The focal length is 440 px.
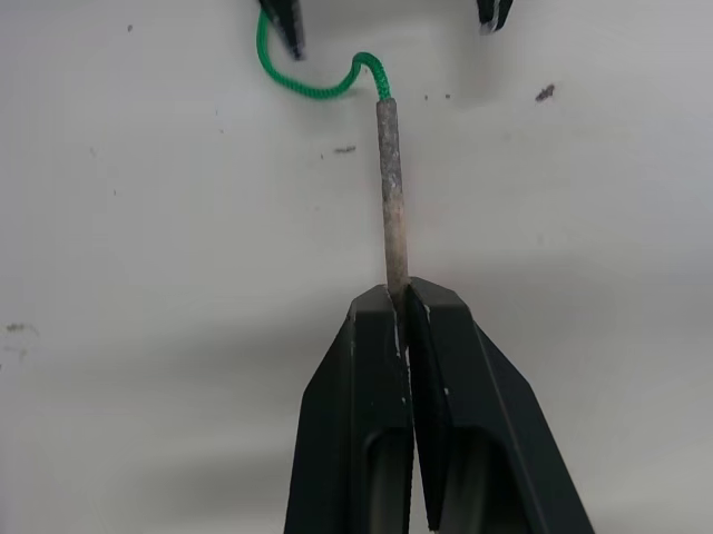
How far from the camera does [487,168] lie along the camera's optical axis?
0.392 ft

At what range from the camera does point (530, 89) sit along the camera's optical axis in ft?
0.41

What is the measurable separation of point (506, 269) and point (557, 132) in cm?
4.4

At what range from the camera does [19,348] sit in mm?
109

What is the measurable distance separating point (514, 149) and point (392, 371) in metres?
0.08

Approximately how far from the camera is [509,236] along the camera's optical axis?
0.380 ft

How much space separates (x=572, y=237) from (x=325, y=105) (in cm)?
7.6

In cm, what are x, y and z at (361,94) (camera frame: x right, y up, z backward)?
(0.1, 4.7, -12.1)

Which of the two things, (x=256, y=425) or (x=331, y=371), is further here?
(x=256, y=425)

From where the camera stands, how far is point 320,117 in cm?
12.0

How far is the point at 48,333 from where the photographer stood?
11.0cm

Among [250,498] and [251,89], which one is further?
[251,89]

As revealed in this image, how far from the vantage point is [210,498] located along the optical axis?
10.2 centimetres

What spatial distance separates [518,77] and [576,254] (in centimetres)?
5.4

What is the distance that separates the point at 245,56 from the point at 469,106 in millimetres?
65

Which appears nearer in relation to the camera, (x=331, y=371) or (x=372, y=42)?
(x=331, y=371)

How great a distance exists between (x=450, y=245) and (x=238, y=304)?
0.06 meters

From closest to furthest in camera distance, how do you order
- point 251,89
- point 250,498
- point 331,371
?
point 331,371, point 250,498, point 251,89

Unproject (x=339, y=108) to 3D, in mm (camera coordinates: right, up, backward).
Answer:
(-5, 43, -120)

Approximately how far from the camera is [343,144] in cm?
11.8

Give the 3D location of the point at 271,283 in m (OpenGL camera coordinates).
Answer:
(-0.022, -0.005, -0.112)

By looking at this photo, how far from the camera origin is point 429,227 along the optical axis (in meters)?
0.11

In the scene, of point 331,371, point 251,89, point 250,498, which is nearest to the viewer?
point 331,371
